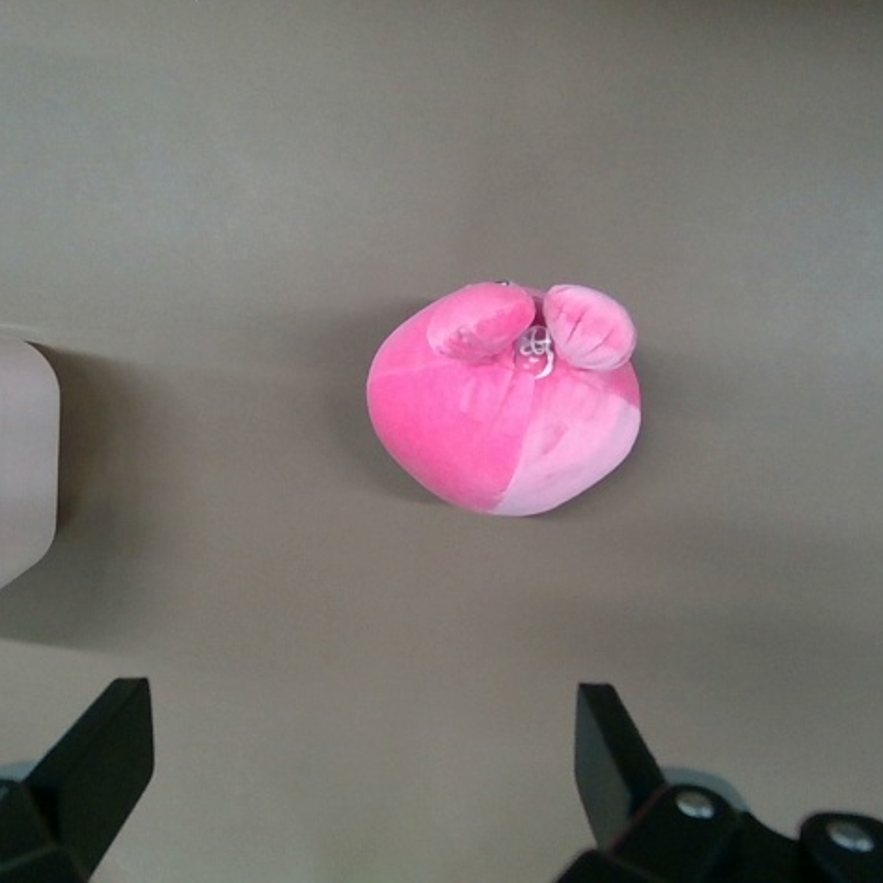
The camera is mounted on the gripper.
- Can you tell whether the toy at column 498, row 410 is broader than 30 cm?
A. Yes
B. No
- B
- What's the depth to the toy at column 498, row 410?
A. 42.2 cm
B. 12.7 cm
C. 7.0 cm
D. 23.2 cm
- A
